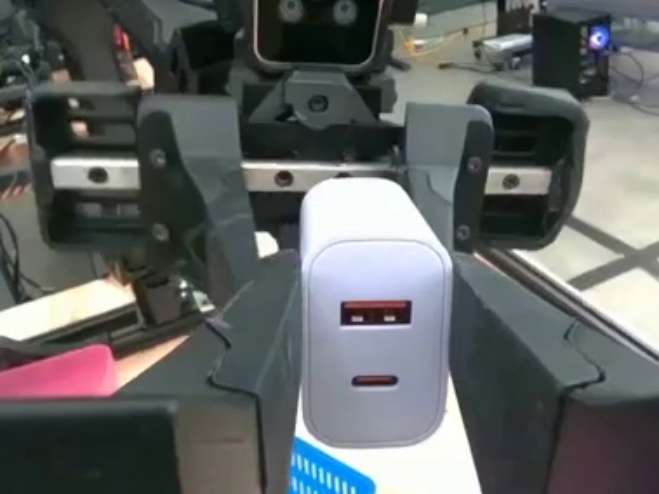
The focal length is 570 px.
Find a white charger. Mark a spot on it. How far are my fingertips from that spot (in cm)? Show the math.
Where the fingertips would meet: pixel (385, 281), depth ≈ 10.9 cm
White charger: pixel (376, 260), depth ≈ 9.6 cm
Forward = object depth − fingertip depth = 9.6 − 10.9 = -1.3 cm
Right of the fingertips ≈ -0.3 cm
Down from the fingertips ≈ -0.6 cm
Straight-line distance = √(forward² + right² + down²) = √((-1.3)² + (-0.3)² + (-0.6)²) = 1.5 cm
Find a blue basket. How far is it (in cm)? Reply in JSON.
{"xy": [315, 467], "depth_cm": 40.3}
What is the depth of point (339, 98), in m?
0.19
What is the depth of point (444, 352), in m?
0.10
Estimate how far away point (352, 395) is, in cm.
10.0
